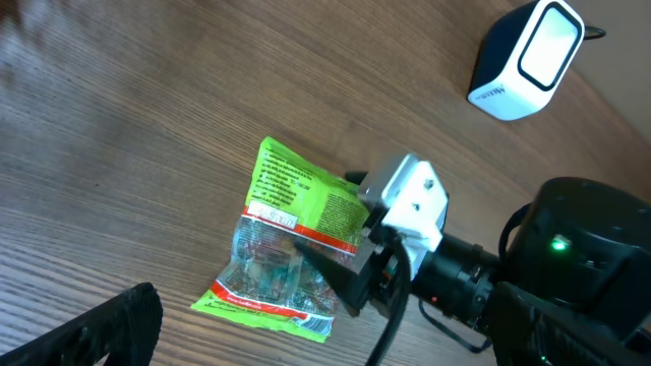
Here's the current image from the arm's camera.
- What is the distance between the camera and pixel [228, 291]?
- roughly 269 mm
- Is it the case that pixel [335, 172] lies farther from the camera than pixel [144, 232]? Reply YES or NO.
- YES
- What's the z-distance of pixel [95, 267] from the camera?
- roughly 258 mm
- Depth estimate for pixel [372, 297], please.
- roughly 239 mm
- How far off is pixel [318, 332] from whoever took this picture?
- roughly 322 mm
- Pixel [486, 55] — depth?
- roughly 415 mm
